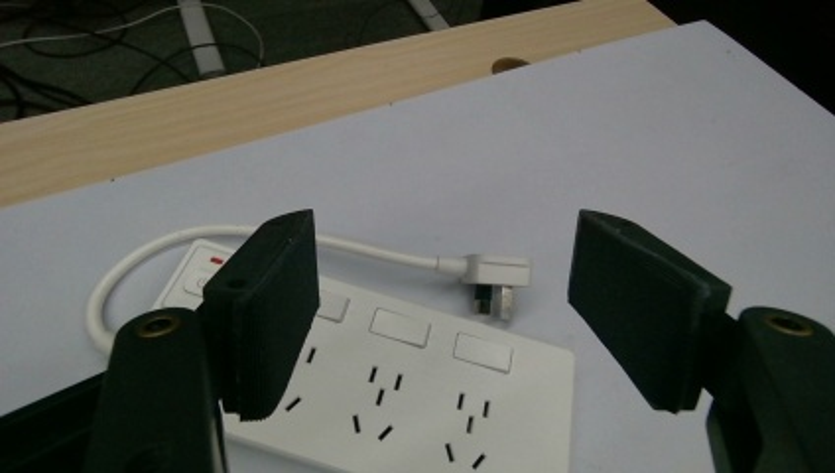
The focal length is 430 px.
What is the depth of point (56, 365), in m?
0.213
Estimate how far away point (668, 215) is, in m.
0.314
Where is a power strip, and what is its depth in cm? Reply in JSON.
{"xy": [424, 393], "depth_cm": 20.5}
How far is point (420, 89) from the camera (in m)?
0.385
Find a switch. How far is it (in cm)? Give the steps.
Pixel: (400, 328)
Edge pixels: (375, 319), (426, 335)
Size in pixels = sqrt((426 - 375)^2 + (335 - 319)^2) = 53 px
True size ≈ 2.7 cm
Depth = focal length * true size / size in pixels = 430 * 2.7 / 53 = 21.9 cm
